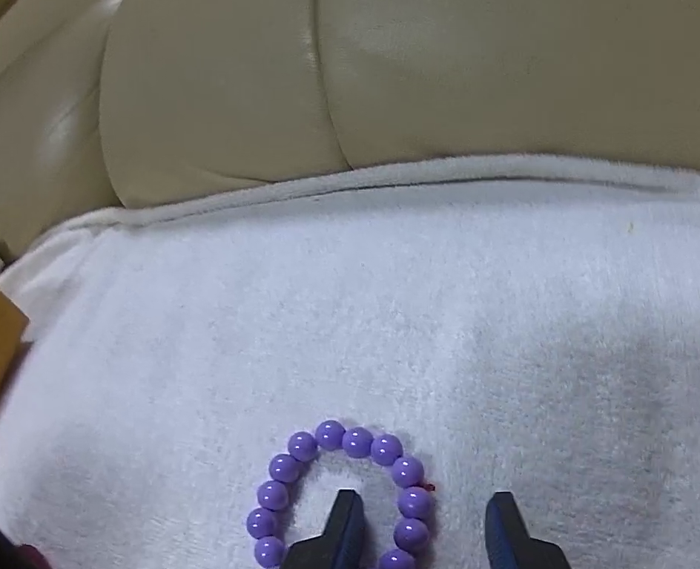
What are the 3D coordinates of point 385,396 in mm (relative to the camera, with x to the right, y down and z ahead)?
(11, 37, 147)

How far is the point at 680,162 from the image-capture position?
19.9 cm

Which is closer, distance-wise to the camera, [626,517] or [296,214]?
[626,517]

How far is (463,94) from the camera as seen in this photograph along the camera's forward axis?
8.78 inches

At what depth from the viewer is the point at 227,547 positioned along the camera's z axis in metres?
0.12

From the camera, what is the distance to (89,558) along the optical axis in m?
0.13

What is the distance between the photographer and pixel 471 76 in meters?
0.22

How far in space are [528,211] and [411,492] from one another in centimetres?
14.7

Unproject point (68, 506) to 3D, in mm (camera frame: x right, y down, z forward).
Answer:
(-123, 83, 149)

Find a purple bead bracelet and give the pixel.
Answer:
(413, 503)

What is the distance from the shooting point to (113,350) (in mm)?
213

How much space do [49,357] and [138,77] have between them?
0.722 feet

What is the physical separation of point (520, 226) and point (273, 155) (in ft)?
0.50

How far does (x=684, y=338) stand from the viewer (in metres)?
0.13

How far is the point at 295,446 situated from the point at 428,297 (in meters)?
0.08

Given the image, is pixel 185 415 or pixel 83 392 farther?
pixel 83 392

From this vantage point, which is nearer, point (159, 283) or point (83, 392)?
point (83, 392)

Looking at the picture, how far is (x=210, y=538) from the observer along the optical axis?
0.405 ft
